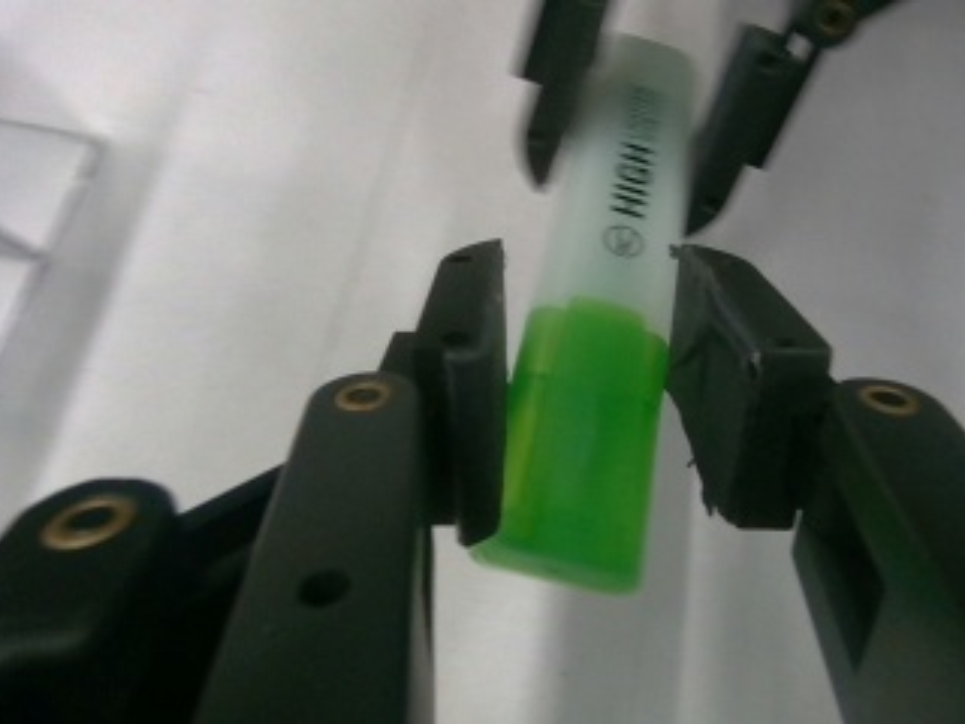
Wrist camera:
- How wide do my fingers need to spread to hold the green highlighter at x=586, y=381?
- 1.9 cm
